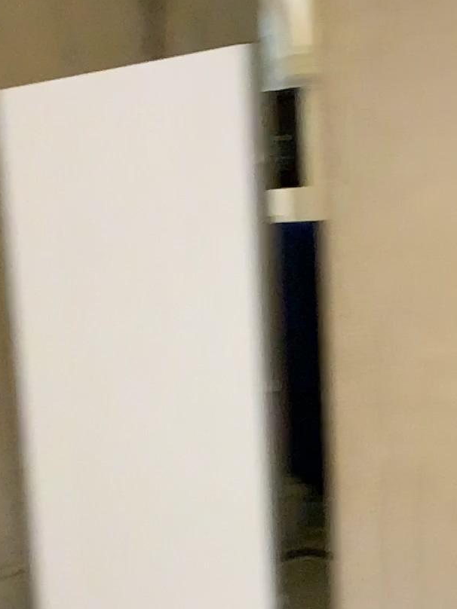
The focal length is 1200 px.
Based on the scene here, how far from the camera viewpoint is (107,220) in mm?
3650

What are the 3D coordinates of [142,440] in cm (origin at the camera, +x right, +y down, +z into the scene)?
(-26, 41, 361)

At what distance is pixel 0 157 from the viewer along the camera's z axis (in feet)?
13.4

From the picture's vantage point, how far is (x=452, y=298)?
247 cm

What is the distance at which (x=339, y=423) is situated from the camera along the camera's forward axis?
2729 mm

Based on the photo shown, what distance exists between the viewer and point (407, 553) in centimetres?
260

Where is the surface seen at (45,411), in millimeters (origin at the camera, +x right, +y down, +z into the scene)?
(-610, 362, 4037)

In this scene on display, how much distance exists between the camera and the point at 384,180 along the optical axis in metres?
2.57

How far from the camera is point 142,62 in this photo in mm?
4711

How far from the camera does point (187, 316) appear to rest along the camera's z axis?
339 centimetres

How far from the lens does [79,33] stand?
4713 millimetres
